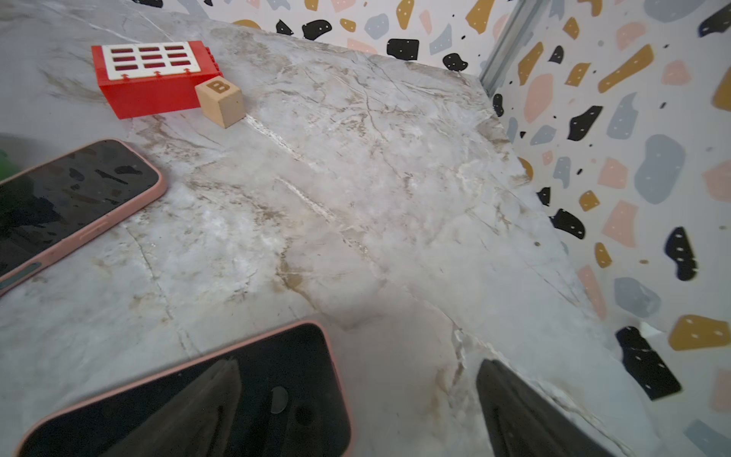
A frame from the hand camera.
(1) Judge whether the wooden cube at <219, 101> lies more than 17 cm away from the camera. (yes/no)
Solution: yes
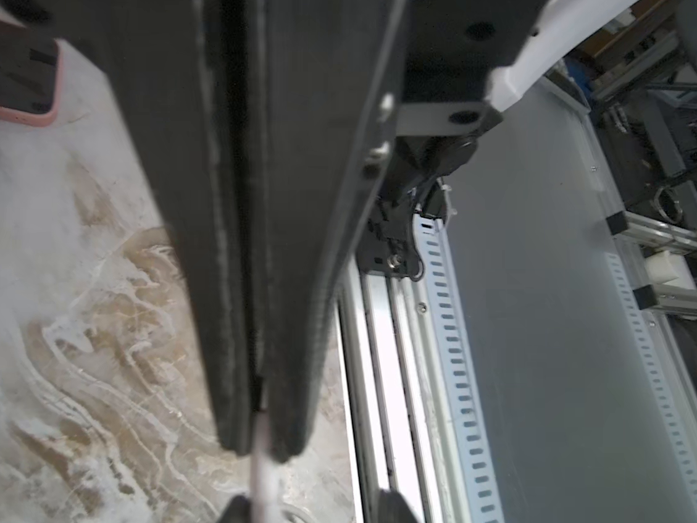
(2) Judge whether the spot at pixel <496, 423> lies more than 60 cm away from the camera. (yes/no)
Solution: no
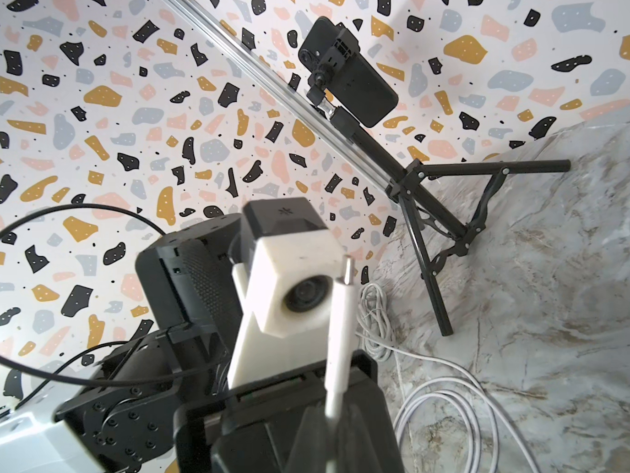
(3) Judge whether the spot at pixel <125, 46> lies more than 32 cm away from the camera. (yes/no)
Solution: yes
